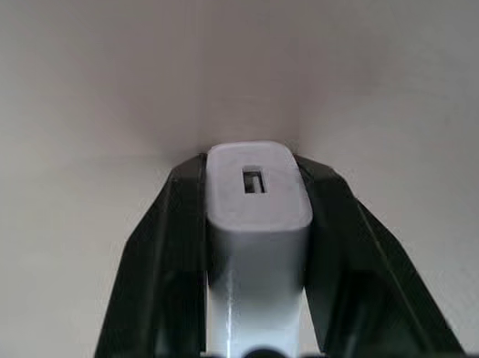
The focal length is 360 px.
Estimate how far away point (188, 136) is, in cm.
9.9
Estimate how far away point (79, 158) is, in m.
0.103
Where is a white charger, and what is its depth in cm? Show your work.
Position in the image: (257, 200)
Edges: (211, 250), (306, 248)
Apparent span = √((306 - 211)² + (250 - 248)²) = 95 px
True span ≈ 1.9 cm
Distance = focal length · true span / apparent span = 360 · 1.9 / 95 = 7.2 cm
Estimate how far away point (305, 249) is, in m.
0.073
